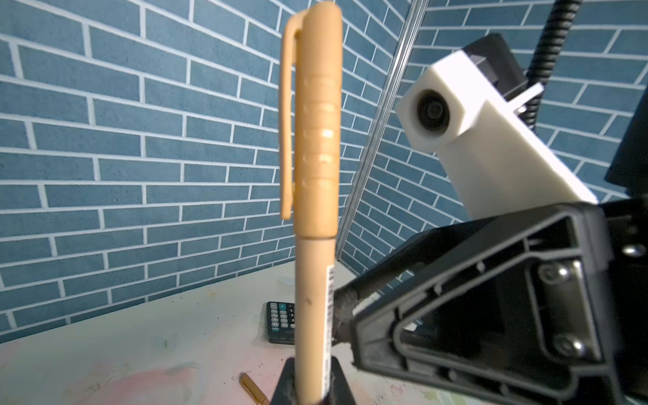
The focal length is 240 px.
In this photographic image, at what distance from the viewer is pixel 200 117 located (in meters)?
0.445

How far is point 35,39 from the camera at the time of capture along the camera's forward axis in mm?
287

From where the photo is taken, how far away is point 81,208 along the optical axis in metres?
0.365

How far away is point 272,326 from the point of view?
0.505 m

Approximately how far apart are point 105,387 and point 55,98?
1.312 feet

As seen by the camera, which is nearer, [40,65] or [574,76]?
[40,65]

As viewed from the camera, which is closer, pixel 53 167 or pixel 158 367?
pixel 53 167

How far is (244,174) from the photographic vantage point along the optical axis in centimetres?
55.3

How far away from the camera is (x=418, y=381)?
80 millimetres

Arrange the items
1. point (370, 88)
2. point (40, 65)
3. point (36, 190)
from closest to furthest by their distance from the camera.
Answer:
point (40, 65) < point (36, 190) < point (370, 88)

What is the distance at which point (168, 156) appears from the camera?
1.409ft

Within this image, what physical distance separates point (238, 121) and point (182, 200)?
0.608 feet

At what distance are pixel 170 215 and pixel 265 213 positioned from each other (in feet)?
0.760

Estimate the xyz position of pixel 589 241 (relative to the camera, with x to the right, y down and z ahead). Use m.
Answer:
(0.086, 0.012, 0.084)

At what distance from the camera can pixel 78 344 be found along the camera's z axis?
0.374 m

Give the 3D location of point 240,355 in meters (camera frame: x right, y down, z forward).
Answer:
(-0.166, 0.285, 0.447)

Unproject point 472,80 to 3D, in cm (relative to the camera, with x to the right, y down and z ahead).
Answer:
(6.1, -4.7, 11.1)

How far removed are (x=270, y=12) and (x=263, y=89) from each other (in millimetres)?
117

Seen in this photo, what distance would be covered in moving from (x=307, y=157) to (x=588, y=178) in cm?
70.7

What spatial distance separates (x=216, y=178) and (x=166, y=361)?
0.337 metres

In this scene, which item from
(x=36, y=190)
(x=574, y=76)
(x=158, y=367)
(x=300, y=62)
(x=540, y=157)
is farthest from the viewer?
(x=574, y=76)

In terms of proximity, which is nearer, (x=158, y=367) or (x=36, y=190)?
(x=36, y=190)

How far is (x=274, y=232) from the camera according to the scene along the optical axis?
0.695 metres
